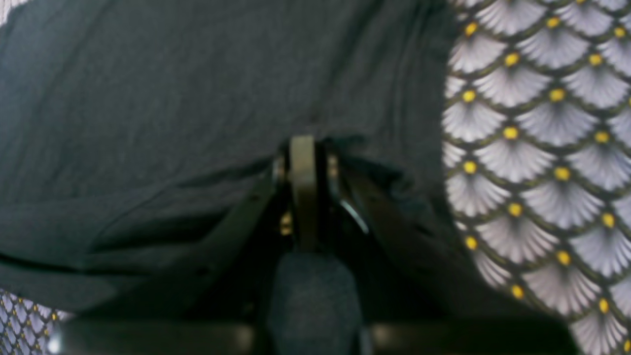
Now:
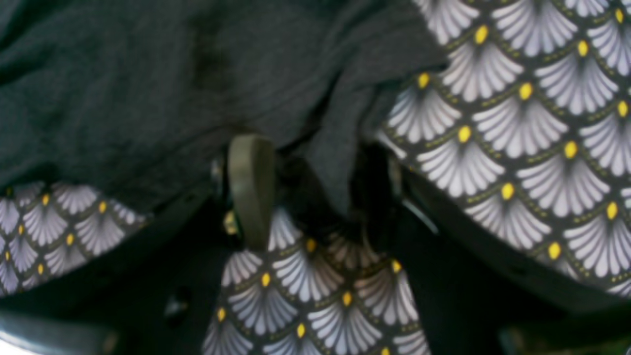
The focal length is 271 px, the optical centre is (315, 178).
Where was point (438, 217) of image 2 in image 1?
on the gripper
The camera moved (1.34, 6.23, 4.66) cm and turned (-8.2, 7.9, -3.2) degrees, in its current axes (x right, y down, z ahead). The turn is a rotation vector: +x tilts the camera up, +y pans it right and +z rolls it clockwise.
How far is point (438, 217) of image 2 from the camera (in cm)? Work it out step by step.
Same point in image 1: it moves with the camera, so can't triangulate
Depth by eye: about 7.0 cm
